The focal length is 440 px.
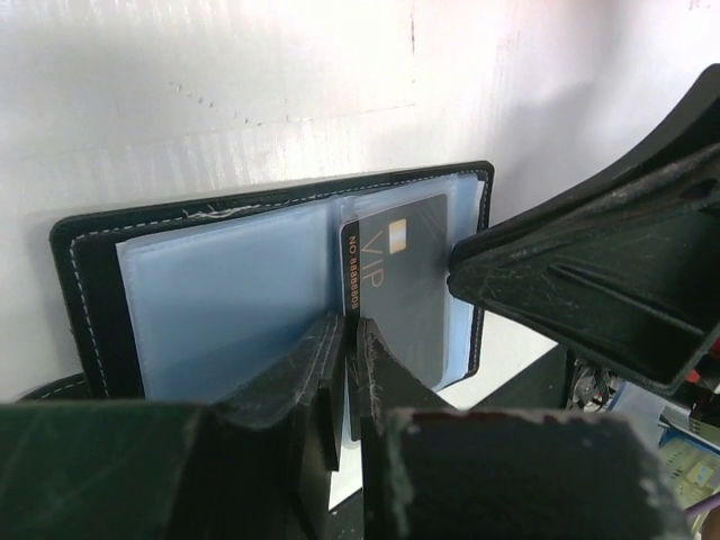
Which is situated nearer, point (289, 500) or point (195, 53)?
point (289, 500)

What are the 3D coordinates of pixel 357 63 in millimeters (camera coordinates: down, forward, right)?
(-63, 132, -2)

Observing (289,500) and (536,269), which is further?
(536,269)

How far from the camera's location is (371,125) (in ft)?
0.467

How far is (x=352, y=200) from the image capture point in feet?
0.470

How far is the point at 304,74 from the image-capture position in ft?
0.401

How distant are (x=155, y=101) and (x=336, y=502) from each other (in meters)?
0.101

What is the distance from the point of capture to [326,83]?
0.127 m

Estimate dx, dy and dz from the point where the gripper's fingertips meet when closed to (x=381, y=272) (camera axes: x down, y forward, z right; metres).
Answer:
(-0.017, 0.007, 0.011)

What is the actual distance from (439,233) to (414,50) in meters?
0.066

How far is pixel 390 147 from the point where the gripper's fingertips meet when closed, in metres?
0.061

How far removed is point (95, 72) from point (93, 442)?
9.1 centimetres

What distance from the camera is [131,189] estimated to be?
0.344 feet

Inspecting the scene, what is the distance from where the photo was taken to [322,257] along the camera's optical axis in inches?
5.59

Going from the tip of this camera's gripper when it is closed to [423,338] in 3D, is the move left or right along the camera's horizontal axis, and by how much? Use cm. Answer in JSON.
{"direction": "right", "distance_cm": 2.9}

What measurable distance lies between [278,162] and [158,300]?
0.164 ft

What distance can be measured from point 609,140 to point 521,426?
26.6 centimetres

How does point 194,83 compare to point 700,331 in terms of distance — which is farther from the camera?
point 700,331

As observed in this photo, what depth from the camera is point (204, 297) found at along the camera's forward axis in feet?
0.392

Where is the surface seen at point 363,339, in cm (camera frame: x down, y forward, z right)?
(1.7, 11.8, 0.0)

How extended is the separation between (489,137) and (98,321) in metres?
0.154

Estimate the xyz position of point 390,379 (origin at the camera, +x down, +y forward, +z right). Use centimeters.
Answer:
(2.1, 8.9, 0.5)

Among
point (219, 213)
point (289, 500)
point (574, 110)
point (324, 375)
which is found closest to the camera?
point (289, 500)

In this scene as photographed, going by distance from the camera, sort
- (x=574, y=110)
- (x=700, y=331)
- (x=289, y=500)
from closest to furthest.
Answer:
(x=289, y=500) → (x=700, y=331) → (x=574, y=110)

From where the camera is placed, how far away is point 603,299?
14.9cm

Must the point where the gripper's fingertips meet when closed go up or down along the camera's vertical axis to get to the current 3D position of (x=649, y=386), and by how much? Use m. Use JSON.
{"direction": "down", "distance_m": 0.022}

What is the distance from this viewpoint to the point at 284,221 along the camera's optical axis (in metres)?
0.129
